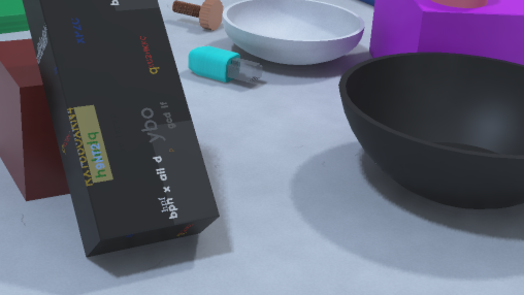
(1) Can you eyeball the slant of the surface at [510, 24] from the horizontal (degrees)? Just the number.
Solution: 90
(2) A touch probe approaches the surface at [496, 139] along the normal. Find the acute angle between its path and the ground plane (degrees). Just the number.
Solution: 51
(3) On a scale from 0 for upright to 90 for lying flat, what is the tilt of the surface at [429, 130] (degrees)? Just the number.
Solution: 51
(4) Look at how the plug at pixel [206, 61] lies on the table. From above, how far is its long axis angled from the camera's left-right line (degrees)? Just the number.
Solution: 29
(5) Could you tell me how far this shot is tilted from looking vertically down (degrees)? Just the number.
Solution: 65
